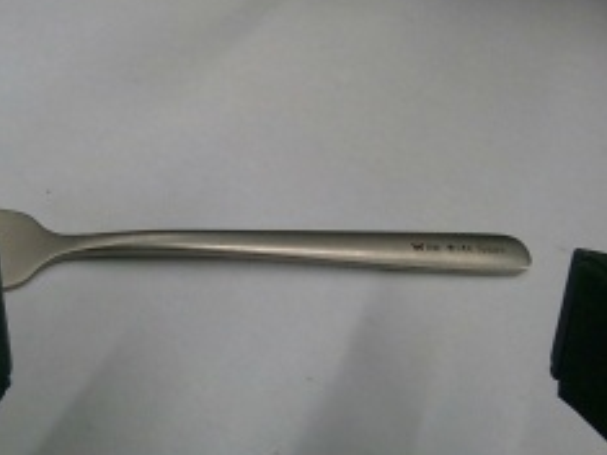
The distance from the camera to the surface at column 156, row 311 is 12.9 centimetres.
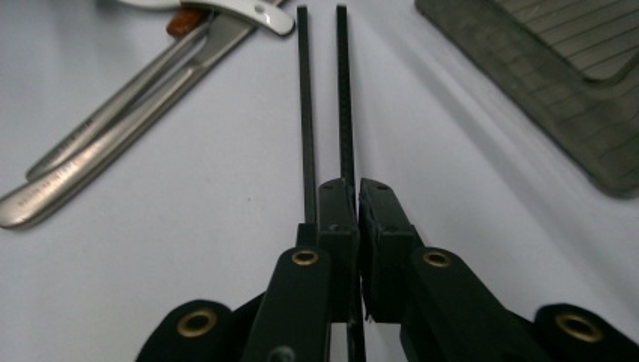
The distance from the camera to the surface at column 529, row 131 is 14.6 centimetres.
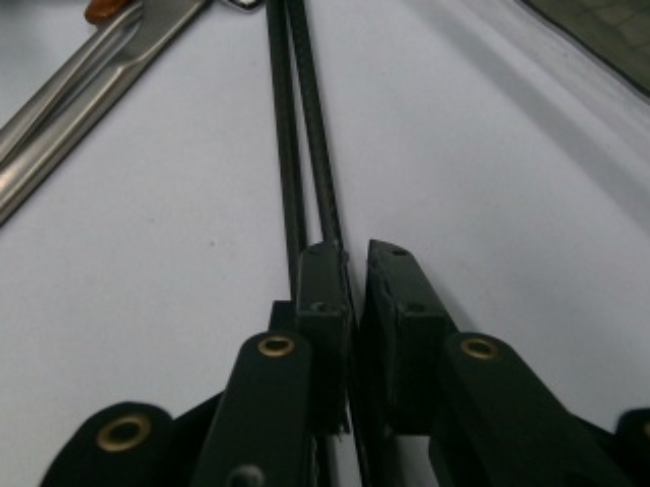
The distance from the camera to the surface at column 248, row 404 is 5.5 centimetres.
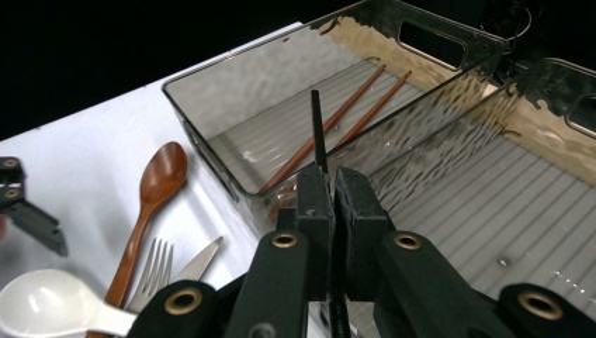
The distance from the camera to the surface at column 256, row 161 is 29.4 centimetres.
